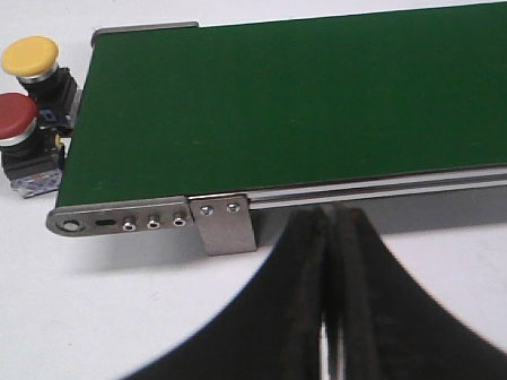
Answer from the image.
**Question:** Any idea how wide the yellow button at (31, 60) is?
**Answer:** 4 cm

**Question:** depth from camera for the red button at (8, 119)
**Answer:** 36 cm

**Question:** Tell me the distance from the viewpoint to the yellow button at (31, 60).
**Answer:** 39 cm

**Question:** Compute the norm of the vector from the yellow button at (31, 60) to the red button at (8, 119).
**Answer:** 5 cm

